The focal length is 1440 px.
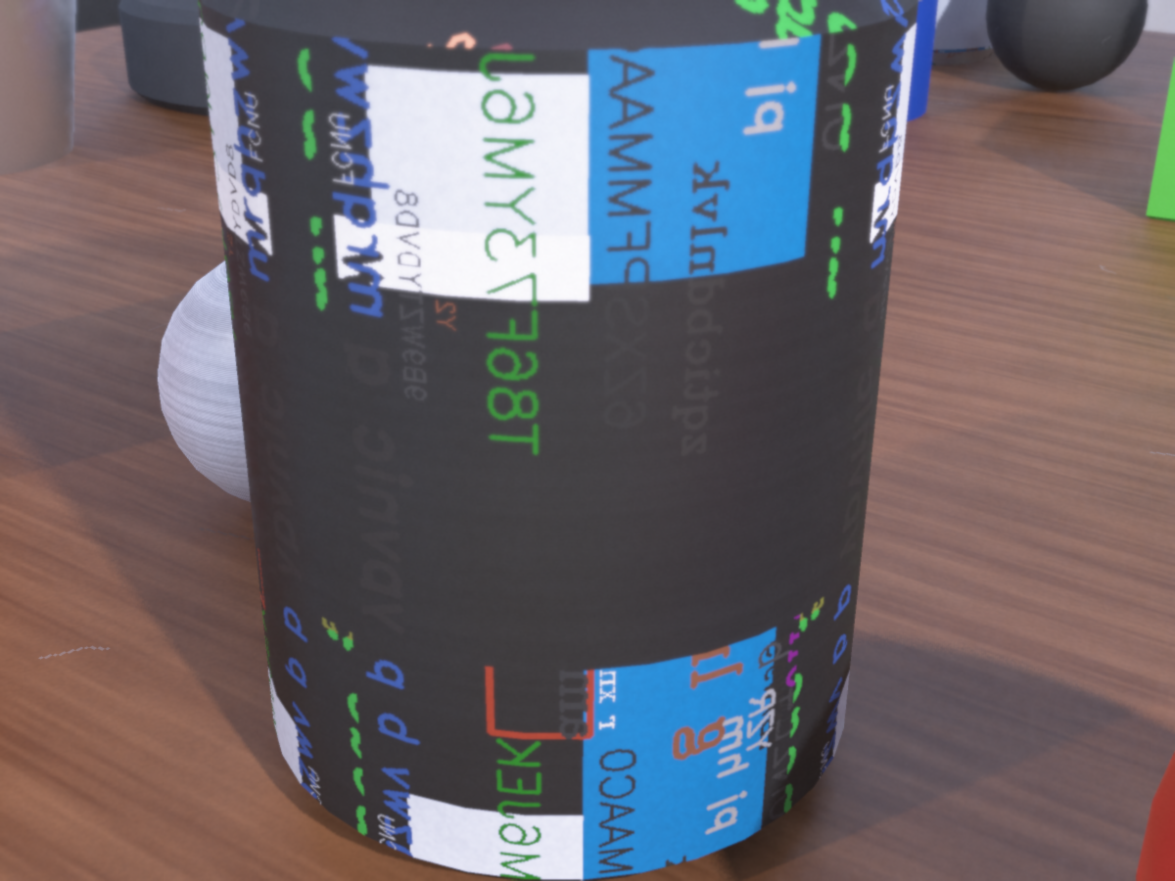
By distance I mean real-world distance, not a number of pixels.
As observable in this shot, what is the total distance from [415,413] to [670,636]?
0.034 metres

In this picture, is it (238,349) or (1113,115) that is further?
(1113,115)

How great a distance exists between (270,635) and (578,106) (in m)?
0.076

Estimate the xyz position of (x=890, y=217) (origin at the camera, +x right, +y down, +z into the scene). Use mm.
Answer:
(30, -22, 144)

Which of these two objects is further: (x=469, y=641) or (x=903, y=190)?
(x=903, y=190)

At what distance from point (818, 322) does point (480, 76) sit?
4.0cm

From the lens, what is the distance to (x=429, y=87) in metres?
0.118

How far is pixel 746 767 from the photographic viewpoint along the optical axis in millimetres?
153

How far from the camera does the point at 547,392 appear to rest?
12.8 centimetres

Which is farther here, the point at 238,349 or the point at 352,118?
the point at 238,349

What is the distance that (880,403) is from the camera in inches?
10.97

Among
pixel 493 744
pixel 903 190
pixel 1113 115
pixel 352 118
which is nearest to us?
pixel 352 118

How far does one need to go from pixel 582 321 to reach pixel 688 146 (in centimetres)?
1.7

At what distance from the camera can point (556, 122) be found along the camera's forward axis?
0.117 meters

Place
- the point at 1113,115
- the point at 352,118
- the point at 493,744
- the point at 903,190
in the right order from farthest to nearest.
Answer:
the point at 1113,115, the point at 903,190, the point at 493,744, the point at 352,118

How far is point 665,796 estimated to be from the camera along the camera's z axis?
150mm

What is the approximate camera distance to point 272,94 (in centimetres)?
12.6

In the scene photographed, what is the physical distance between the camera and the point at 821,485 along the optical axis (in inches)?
5.71

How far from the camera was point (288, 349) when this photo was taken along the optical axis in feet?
0.450

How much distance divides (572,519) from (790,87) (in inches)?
1.70

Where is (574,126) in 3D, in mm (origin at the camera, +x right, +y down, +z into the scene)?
(-1, -26, 118)

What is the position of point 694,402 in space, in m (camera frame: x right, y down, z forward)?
(0.010, -0.003, 0.131)

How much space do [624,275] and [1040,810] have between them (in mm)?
91
